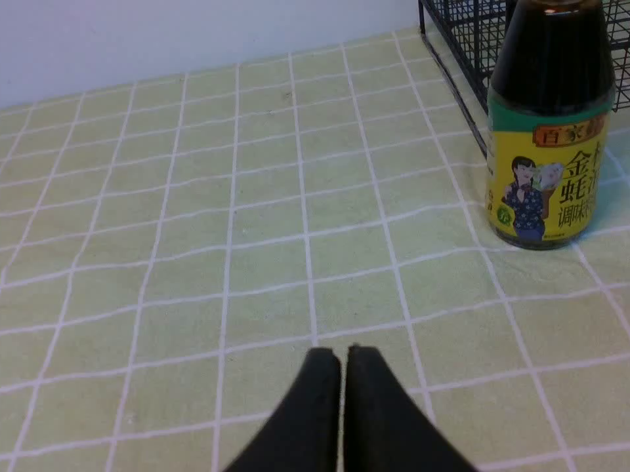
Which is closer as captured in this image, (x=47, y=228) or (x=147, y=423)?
(x=147, y=423)

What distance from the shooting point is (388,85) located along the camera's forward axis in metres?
0.479

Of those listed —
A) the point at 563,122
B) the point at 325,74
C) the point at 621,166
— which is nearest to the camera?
the point at 563,122

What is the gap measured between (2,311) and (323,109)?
0.867 feet

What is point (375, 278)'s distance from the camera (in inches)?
12.68

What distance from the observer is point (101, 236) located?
1.280ft

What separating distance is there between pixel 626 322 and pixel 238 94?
1.164ft

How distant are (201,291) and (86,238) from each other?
0.104m

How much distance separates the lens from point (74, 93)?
56.0 centimetres

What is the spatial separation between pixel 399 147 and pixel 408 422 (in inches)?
13.45

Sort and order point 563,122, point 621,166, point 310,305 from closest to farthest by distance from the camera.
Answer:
point 563,122 → point 310,305 → point 621,166

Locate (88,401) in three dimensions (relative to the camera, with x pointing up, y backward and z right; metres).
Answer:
(-0.081, -0.292, -0.110)

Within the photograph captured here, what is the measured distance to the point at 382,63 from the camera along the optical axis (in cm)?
50.7

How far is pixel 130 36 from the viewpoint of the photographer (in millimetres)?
530

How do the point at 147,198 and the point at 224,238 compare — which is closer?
the point at 224,238

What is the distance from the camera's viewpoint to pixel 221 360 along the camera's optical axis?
298mm

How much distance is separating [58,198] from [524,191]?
319mm

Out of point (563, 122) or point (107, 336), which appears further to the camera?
point (107, 336)

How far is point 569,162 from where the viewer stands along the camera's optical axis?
0.278 m

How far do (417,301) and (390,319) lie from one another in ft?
0.059

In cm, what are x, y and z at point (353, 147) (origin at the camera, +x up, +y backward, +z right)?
(6.3, -42.0, 2.7)

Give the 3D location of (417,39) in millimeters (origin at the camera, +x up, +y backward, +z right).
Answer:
(176, -529, 92)

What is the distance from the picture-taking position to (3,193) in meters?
0.447
